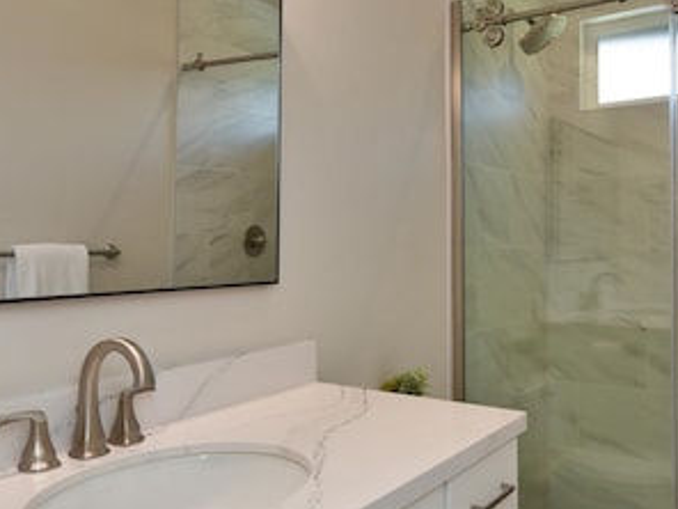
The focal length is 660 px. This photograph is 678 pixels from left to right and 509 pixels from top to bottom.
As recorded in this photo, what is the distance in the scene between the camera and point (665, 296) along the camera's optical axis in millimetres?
2035

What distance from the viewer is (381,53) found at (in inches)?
74.3

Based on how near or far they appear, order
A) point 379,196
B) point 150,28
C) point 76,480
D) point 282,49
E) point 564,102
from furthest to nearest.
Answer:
1. point 564,102
2. point 379,196
3. point 282,49
4. point 150,28
5. point 76,480

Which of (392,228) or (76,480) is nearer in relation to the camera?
(76,480)

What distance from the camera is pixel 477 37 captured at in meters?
2.25

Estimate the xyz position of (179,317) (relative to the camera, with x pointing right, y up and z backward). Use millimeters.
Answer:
(-301, -120, -1295)

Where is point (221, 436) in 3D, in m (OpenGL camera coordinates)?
(-0.20, -0.31, -1.14)

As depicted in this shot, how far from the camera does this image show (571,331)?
235cm

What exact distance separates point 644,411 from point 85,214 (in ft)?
5.88

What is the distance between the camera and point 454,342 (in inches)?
86.4

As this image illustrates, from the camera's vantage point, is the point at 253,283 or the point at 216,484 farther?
the point at 253,283

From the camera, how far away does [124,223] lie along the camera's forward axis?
121cm

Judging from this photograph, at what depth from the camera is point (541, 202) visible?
2.39 meters

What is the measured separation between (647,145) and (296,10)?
123cm

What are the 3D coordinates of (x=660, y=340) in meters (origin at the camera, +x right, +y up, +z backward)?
(1.02, -0.27, -2.04)

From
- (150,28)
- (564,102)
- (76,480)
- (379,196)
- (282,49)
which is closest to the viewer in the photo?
(76,480)

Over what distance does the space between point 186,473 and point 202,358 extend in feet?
0.91

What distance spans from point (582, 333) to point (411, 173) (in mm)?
887

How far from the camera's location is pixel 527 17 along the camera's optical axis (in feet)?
7.27

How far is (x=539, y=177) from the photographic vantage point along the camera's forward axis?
7.85 ft

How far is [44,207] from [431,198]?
1287mm

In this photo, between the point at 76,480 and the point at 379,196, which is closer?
the point at 76,480

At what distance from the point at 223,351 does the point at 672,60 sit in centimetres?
162
